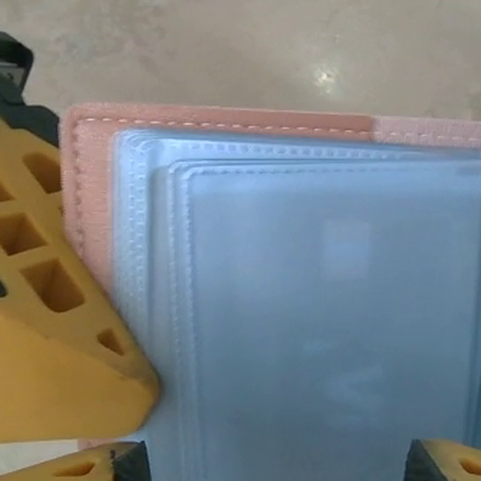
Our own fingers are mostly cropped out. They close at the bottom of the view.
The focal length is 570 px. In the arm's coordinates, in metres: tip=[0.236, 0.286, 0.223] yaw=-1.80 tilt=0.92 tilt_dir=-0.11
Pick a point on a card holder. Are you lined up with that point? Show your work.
Card holder: pixel (321, 337)
Going straight down, the gripper lands at: (293, 475)
Error right in the image ≈ 0.007 m
Error up in the image ≈ 0.022 m
Image right, in the arm's axes = (cos(yaw), sin(yaw)) = (cos(-1.80), sin(-1.80)) = (-0.227, -0.974)
Image up, in the arm's axes = (-sin(yaw), cos(yaw)) = (0.974, -0.227)
Move = error right × image right + error up × image up = 0.007 × (-0.227, -0.974) + 0.022 × (0.974, -0.227) = (0.020, -0.012) m
Target = tip + move = (0.236, 0.286) + (0.020, -0.012) = (0.256, 0.274) m
Length of the move = √(0.020² + (-0.012)²) = 0.023 m
Lined up (within 0.02 m)? 0.023 ≥ 0.02, so no
